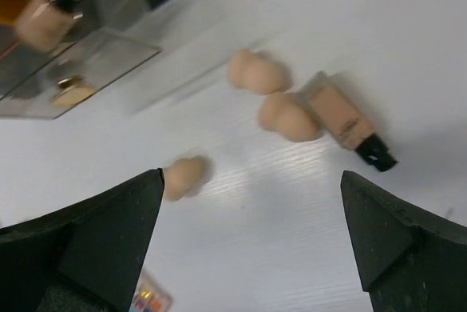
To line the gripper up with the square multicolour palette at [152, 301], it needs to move 0.13 meters to the left.
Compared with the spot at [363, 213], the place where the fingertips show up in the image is higher.
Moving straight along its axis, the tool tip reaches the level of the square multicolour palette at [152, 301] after 0.01 meters.
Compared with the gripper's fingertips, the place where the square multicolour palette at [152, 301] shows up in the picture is lower.
